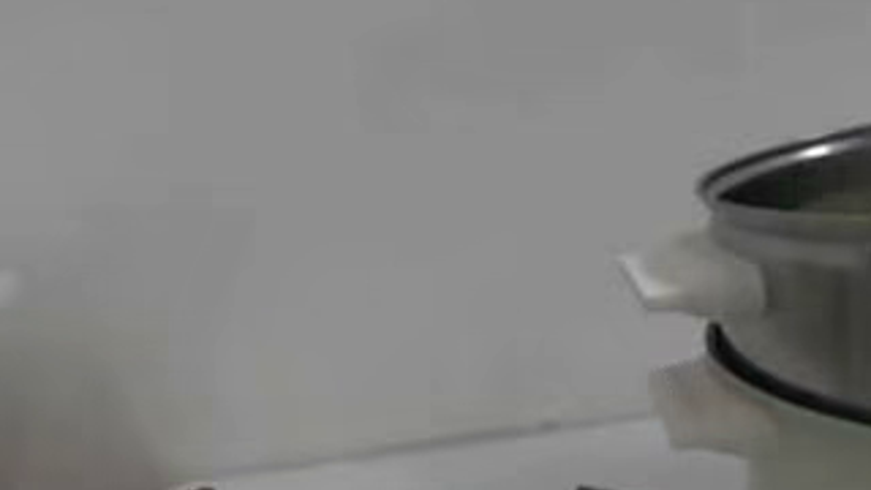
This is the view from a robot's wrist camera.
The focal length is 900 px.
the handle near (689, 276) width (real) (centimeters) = 4.8
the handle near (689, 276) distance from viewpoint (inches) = 14.3
